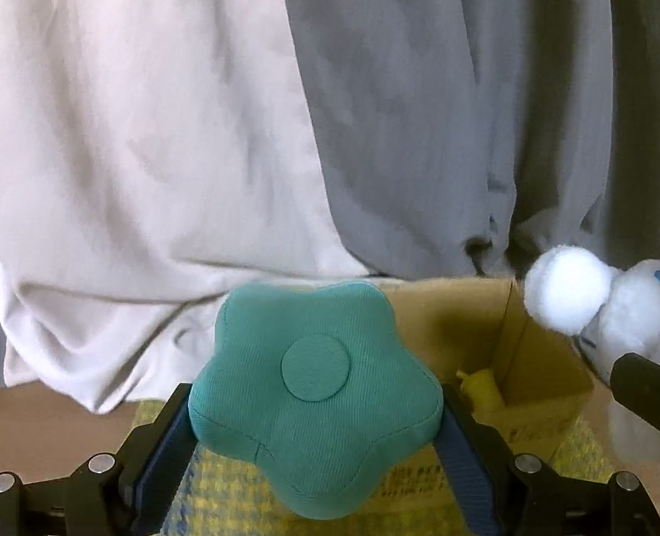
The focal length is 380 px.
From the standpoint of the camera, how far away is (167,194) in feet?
1.17

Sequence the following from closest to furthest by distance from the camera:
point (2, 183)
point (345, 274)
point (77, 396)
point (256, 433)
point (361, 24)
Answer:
point (256, 433), point (2, 183), point (361, 24), point (77, 396), point (345, 274)

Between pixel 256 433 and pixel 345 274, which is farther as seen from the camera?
pixel 345 274

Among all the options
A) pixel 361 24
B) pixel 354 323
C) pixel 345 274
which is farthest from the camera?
pixel 345 274

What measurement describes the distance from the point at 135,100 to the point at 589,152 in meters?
0.45

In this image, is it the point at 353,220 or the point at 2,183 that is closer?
the point at 2,183

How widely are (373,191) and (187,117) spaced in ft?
0.71

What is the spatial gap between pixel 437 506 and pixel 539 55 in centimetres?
51.2

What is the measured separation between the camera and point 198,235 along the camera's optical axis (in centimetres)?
38.4

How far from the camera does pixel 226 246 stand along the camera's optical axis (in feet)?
1.31

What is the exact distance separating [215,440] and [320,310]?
51mm

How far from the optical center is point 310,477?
0.09 meters

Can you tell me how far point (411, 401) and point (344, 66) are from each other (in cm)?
33.9

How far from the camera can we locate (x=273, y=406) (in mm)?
99

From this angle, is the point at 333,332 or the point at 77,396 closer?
the point at 333,332

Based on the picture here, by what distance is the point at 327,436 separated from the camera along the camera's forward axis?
0.304ft

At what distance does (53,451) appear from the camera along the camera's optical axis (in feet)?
1.05

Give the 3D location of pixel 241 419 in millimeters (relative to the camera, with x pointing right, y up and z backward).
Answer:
(-25, -42, -96)

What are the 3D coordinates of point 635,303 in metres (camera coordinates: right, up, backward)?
(0.117, -0.011, -0.107)

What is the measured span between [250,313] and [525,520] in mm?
97

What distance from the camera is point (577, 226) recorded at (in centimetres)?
35.2

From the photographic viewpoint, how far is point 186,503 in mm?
284

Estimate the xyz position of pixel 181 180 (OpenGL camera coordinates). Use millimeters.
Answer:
(-145, 88, -343)
